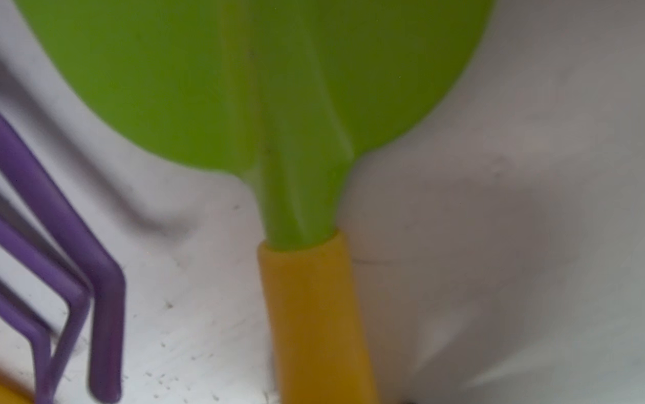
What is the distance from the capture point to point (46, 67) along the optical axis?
6.9cm

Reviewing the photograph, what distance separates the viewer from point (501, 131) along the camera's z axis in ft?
0.183

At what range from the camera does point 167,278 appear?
90 millimetres

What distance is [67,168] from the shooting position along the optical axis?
81 mm

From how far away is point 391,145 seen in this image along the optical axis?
2.43 inches

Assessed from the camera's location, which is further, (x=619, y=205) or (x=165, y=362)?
(x=165, y=362)

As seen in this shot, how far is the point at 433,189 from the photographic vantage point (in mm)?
63

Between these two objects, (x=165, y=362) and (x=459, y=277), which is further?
(x=165, y=362)

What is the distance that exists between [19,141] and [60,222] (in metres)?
0.016

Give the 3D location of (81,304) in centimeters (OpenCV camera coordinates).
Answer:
(-6.7, 2.7, 9.7)

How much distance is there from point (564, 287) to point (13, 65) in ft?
0.374

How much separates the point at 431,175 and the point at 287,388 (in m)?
0.049

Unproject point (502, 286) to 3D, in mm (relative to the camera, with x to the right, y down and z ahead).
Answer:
(37, 16, 68)

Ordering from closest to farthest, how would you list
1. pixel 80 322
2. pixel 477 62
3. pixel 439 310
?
pixel 477 62, pixel 439 310, pixel 80 322

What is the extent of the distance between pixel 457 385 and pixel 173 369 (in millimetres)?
85

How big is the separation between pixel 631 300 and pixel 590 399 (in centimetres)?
2.8

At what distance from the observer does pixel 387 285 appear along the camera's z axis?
0.074 m

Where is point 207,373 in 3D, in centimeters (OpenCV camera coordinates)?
(-3.5, 5.0, 10.5)

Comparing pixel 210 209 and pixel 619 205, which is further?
pixel 210 209

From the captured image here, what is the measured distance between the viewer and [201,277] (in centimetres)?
8.7

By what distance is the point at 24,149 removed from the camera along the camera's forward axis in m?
0.071

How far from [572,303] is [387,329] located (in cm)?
3.8

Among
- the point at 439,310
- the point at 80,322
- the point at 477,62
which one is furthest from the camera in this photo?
the point at 80,322
